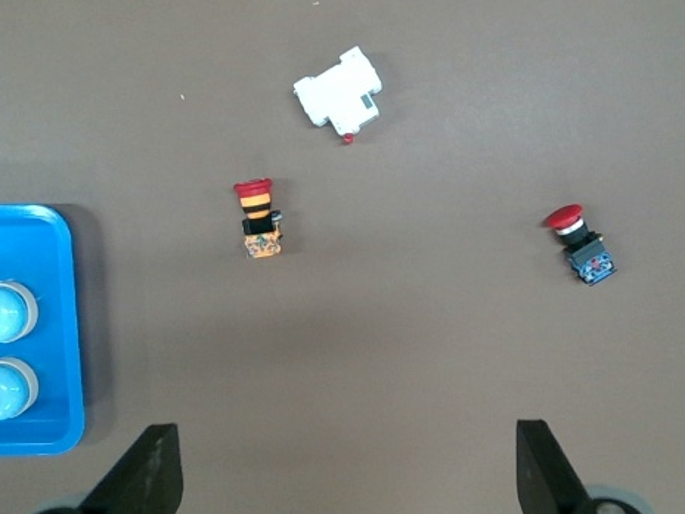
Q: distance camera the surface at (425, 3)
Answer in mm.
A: 554 millimeters
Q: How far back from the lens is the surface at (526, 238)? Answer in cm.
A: 58.3 centimeters
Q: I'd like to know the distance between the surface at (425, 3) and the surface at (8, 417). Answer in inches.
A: 23.8 inches
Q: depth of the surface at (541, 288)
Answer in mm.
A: 589 millimeters
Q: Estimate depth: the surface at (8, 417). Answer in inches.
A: 24.7 inches
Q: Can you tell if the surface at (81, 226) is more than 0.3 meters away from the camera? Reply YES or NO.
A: YES
